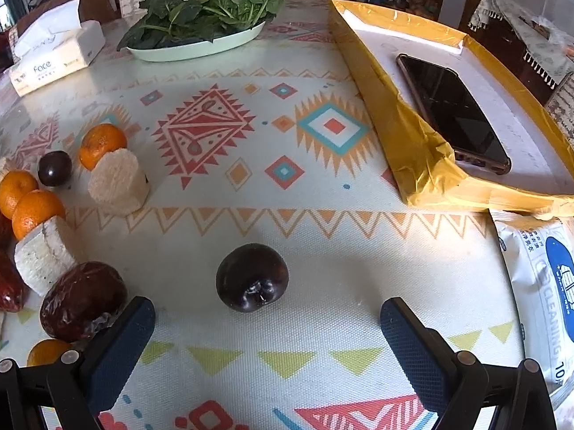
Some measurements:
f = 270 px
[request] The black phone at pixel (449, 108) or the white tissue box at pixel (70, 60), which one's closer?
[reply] black phone
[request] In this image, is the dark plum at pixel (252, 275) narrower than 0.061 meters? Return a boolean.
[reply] True
